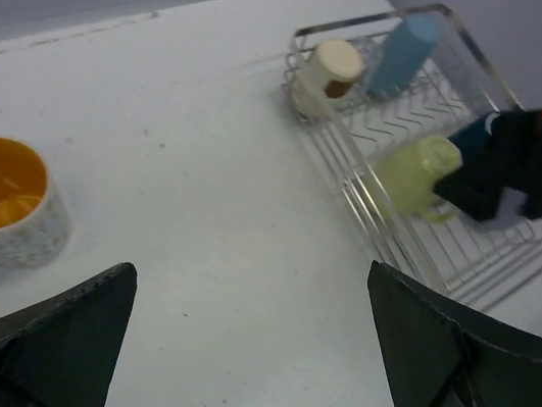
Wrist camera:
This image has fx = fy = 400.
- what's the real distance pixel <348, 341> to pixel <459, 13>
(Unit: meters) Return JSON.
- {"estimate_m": 0.609}
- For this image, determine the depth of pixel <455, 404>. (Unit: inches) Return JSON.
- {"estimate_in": 3.4}
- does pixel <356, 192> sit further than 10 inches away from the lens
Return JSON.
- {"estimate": true}
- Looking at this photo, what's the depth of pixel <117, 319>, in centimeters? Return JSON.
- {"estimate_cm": 13.2}
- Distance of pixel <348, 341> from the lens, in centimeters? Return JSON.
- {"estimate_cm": 48.1}
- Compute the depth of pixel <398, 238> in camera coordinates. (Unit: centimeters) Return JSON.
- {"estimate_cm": 55.9}
